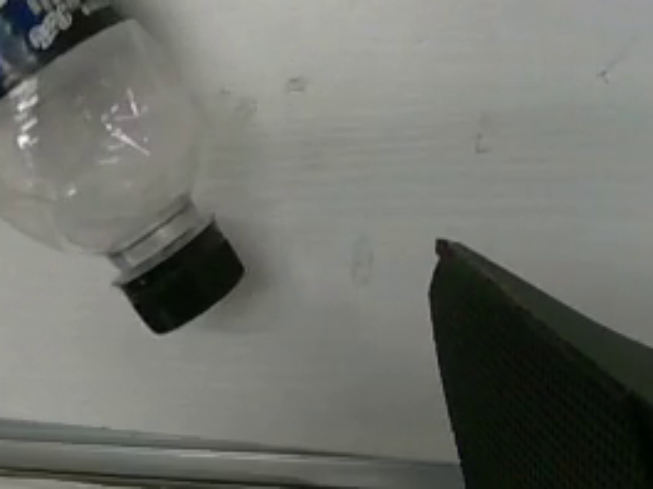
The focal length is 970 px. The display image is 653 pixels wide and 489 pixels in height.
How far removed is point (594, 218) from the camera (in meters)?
0.26

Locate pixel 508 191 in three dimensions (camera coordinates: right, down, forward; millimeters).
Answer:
(46, -14, 260)

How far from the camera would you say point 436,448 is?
284 millimetres

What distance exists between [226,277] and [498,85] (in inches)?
3.33

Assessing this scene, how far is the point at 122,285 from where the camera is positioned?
0.24 meters

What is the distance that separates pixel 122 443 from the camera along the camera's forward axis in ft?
0.98

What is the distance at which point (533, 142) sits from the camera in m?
0.26

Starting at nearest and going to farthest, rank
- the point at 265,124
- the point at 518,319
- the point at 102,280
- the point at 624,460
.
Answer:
the point at 624,460, the point at 518,319, the point at 265,124, the point at 102,280

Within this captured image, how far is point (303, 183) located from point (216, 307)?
4.5 cm

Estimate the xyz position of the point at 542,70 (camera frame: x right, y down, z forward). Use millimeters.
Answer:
(53, -44, 250)

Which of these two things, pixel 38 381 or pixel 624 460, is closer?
pixel 624 460

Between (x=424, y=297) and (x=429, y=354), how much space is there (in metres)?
0.02

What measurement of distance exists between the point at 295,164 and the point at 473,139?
47 mm

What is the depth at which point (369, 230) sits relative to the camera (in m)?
0.27

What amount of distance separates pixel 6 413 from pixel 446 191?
155mm

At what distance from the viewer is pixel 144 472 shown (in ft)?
0.99

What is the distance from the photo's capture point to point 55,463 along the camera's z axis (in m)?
0.31

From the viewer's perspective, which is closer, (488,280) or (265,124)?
(488,280)

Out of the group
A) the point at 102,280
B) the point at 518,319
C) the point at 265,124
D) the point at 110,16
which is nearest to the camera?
the point at 518,319

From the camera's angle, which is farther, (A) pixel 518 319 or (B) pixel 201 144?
(B) pixel 201 144

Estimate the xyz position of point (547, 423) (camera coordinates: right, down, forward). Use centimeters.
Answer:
(2.3, 1.9, 10.9)

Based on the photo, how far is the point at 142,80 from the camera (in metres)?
0.23

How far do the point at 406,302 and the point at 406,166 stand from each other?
38 mm
